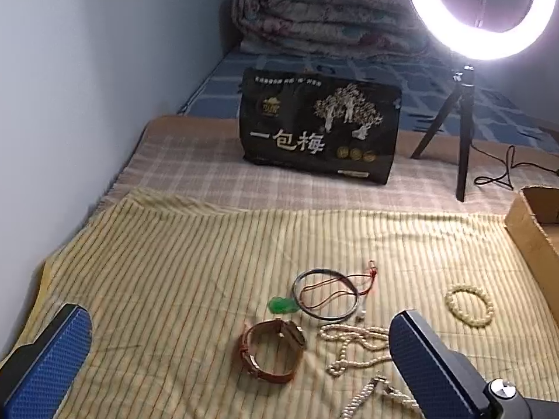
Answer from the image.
- If the tripod near [466, 100] slid into the brown leather watch near [271, 353], which way would the brown leather watch near [271, 353] get knocked from the camera's view, right or left?
- Left.
- Is the tripod near [466, 100] closer to the image's left edge than to its right edge?
- No.
